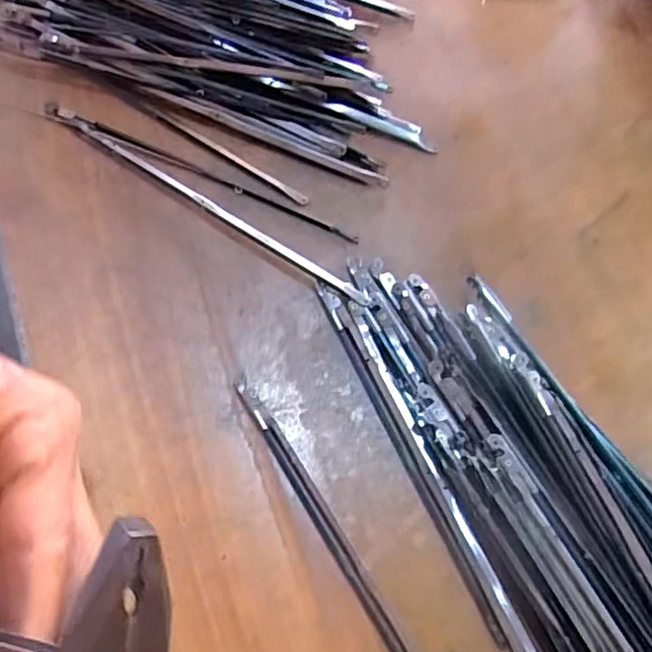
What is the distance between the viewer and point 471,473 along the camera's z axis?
250 mm

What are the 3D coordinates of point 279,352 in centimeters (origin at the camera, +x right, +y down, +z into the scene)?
(-2.2, 1.2, 27.5)

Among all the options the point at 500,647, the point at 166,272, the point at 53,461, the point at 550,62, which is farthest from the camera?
the point at 550,62

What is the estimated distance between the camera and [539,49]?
363 mm

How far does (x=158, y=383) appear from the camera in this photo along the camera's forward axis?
0.269 m

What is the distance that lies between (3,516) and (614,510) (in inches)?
8.77

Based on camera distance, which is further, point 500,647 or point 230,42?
point 230,42

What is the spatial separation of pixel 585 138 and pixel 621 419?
0.149 m

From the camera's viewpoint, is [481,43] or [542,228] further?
[481,43]

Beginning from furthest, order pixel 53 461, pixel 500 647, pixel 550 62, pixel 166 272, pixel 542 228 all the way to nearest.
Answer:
pixel 550 62
pixel 542 228
pixel 166 272
pixel 500 647
pixel 53 461

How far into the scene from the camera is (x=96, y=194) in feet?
0.962

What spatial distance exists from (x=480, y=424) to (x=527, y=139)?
0.528 ft

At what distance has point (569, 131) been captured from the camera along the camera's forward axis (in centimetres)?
33.8

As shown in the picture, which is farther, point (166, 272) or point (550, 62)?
point (550, 62)

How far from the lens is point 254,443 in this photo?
0.851ft

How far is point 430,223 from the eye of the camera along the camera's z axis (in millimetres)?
311

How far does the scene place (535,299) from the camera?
303 millimetres

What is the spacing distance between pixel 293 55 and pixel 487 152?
0.113 metres

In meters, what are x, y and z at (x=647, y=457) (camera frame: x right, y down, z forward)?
(0.140, 0.059, 0.278)

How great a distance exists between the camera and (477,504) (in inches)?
9.75

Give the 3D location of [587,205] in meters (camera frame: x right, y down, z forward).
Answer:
(0.130, -0.060, 0.322)

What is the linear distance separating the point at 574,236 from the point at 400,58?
5.29 inches
